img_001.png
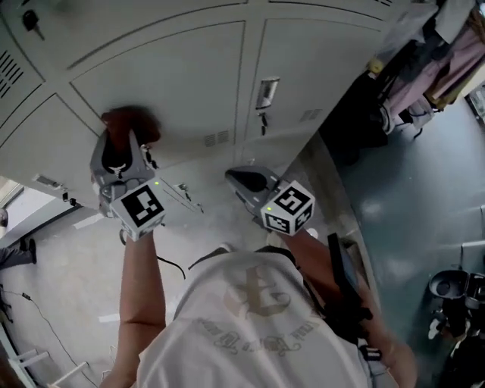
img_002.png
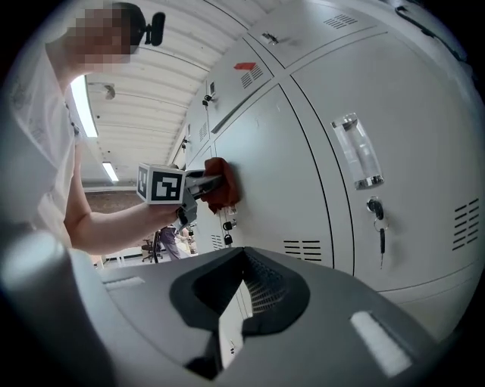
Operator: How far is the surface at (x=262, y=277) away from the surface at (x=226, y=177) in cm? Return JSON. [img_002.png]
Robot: {"estimate_cm": 24.3}
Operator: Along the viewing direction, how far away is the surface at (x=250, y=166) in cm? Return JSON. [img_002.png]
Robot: {"estimate_cm": 25.4}
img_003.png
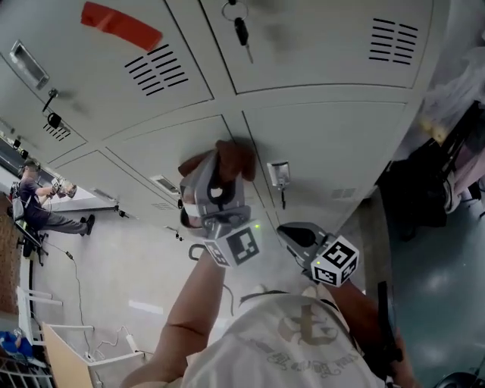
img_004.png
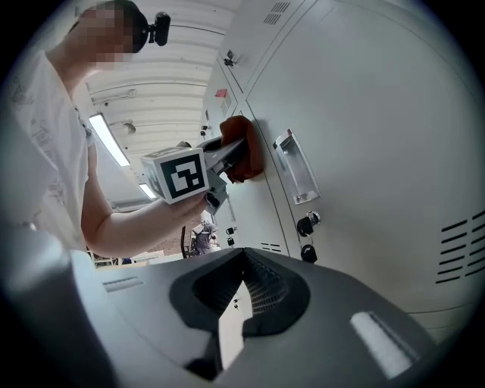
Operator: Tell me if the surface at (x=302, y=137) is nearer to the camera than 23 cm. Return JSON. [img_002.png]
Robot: {"estimate": true}
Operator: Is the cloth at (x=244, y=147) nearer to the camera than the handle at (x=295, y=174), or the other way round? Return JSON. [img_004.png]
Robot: {"estimate": "handle"}
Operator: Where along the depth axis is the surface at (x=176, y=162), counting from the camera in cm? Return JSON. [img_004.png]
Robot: {"estimate_cm": 12.6}
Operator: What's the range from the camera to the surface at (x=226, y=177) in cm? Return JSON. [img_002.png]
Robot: {"estimate_cm": 28.8}
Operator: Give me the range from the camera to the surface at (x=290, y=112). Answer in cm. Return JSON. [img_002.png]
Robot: {"estimate_cm": 17.9}
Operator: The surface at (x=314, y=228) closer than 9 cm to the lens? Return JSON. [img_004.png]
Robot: {"estimate": false}
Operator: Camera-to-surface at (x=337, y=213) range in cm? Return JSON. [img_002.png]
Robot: {"estimate_cm": 13.6}
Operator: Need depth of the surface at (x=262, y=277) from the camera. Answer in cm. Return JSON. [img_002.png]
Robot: {"estimate_cm": 7.5}
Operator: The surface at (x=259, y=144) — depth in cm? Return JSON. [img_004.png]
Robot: {"estimate_cm": 21.2}
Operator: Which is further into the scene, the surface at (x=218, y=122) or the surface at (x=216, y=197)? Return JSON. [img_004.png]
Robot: {"estimate": "surface at (x=218, y=122)"}
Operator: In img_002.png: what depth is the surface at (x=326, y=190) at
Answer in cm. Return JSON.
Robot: {"estimate_cm": 14.7}
